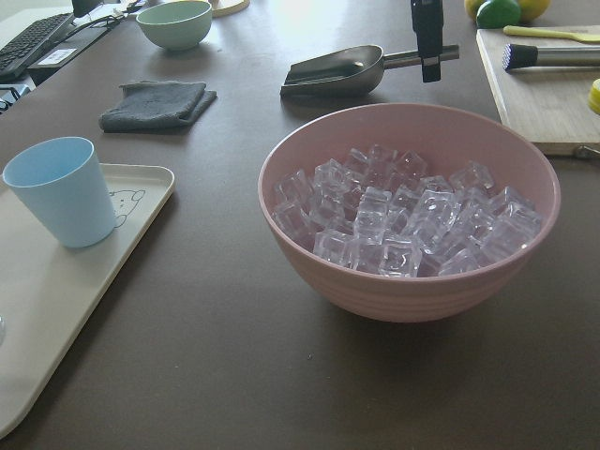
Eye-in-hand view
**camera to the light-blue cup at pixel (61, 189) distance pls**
0.364 metres from the camera.

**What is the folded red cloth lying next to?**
The folded cloth is grey, not red.

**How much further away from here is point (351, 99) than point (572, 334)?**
Something like 0.285 metres.

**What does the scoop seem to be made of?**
The scoop seems to be made of metal.

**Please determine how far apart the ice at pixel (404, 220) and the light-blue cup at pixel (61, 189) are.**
approx 0.280 metres

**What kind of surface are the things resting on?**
A dark brownish-grey tabletop.

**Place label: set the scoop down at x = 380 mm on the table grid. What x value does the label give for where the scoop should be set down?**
The label gives an x value of 380 mm.

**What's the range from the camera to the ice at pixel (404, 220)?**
Estimated at 0.309 metres.

